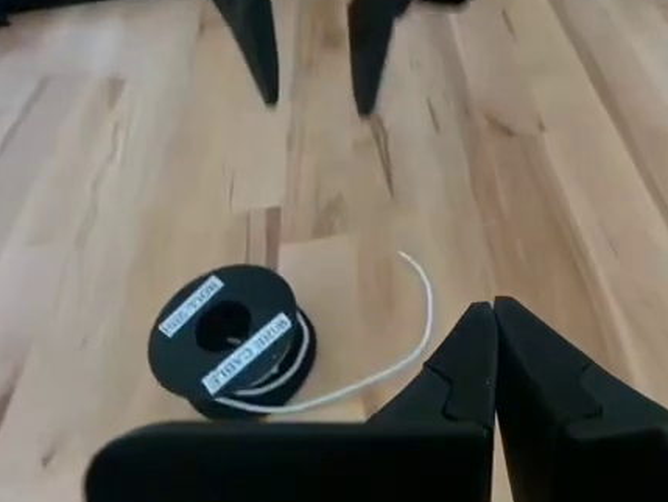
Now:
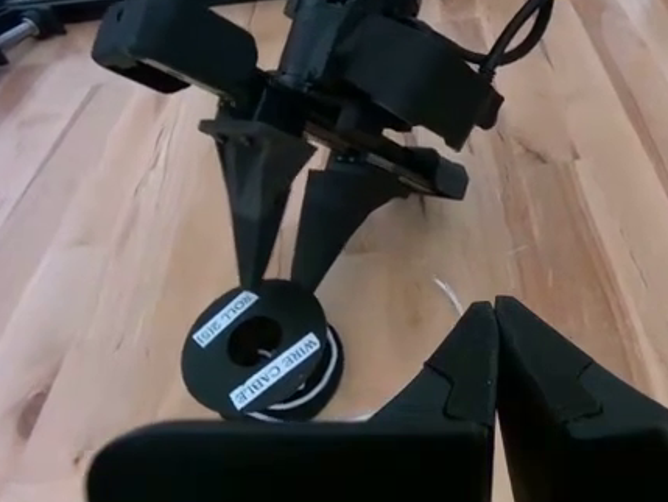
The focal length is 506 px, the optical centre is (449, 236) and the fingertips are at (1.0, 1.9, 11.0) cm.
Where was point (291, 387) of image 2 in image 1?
[265, 369]
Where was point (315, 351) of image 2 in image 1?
[286, 331]
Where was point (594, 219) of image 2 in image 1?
[562, 189]
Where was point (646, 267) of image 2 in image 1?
[615, 234]
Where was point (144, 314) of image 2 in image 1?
[108, 309]
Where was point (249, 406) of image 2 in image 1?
[223, 390]
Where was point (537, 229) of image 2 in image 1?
[505, 202]
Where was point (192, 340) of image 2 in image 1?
[158, 331]
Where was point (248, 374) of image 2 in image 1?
[219, 358]
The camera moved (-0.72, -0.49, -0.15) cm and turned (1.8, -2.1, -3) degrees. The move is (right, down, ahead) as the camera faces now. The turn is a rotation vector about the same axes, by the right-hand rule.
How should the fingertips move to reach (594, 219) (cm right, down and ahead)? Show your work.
Same point in image 1: (562, 189)
Lens distortion: small, but the parallax is too slight for a reliable depth
Depth ≈ 31.4 cm
Right of the camera = (x - centre x) * depth / focal length = (594 - 449) * 31.4 / 506 = 9.0 cm
Down from the camera = (y - centre y) * depth / focal length = (219 - 236) * 31.4 / 506 = -1.1 cm
Offset = (right, down, depth) - fingertips = (9.0, -1.1, 31.4) - (1.0, 1.9, 11.0) = (8.0, -3.0, 20.4) cm
Between the fingers? no
